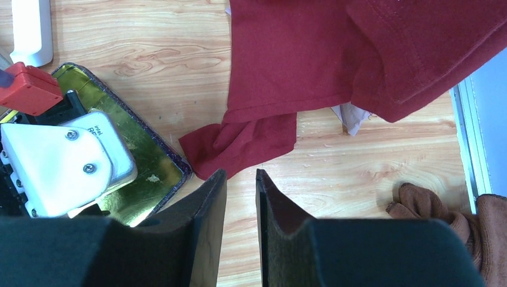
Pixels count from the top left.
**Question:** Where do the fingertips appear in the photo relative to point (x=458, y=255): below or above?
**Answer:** In the photo, the fingertips are above point (x=458, y=255).

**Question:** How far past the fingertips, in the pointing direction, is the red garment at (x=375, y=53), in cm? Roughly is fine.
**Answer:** That'd be 9 cm.

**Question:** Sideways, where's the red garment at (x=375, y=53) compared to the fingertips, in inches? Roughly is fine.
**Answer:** Approximately 4 in to the right.

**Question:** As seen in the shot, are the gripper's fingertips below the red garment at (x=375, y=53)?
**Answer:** Yes.

